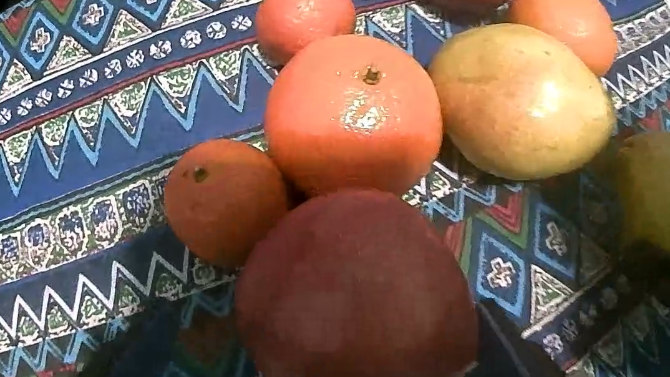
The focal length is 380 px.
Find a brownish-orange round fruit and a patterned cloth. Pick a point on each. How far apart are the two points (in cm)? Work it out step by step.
Brownish-orange round fruit: pixel (226, 193), depth ≈ 11.7 cm
Patterned cloth: pixel (11, 185), depth ≈ 14.5 cm
Offset across the image ≈ 12.5 cm
Depth offset = 14.5 - 11.7 = 2.8 cm
Distance = √(offset across the image² + depth offset²) = √(12.5² + 2.8²) = 12.8 cm
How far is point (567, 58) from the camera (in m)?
0.12
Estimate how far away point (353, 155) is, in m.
0.12
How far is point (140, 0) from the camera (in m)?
0.18
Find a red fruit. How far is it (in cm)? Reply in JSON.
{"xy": [357, 319], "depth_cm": 8.3}
